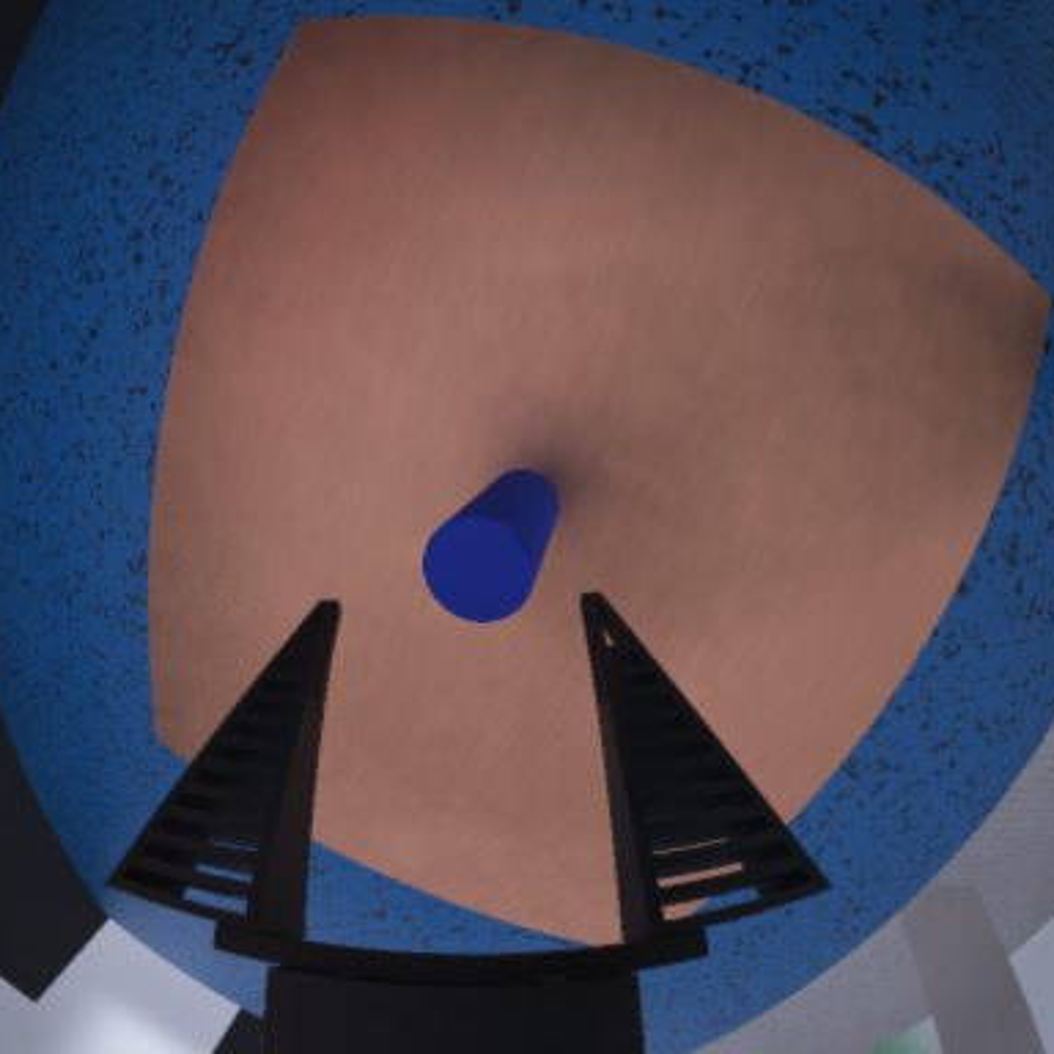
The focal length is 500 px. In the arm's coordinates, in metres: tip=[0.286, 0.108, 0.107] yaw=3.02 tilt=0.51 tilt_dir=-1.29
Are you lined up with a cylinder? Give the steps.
Cylinder: pixel (492, 547)
Going straight down, the gripper lands at: (468, 588)
Gap right in the picture ≈ 0.008 m
Gap up in the picture ≈ 0.012 m
Picture right, in the arm's axes = (cos(yaw), sin(yaw)) = (cos(3.02), sin(3.02)) = (-0.993, 0.121)
Picture up, in the arm's axes = (-sin(yaw), cos(yaw)) = (-0.121, -0.993)
Move = gap right · picture right + gap up · picture up = 0.008 · (-0.993, 0.121) + 0.012 · (-0.121, -0.993) = (-0.009, -0.011) m
Target = tip + move = (0.286, 0.108) + (-0.009, -0.011) = (0.277, 0.097) m
Length of the move = √((-0.009)² + (-0.011)²) = 0.014 m
Lined up (within 0.02 m)? 0.014 < 0.02, so yes
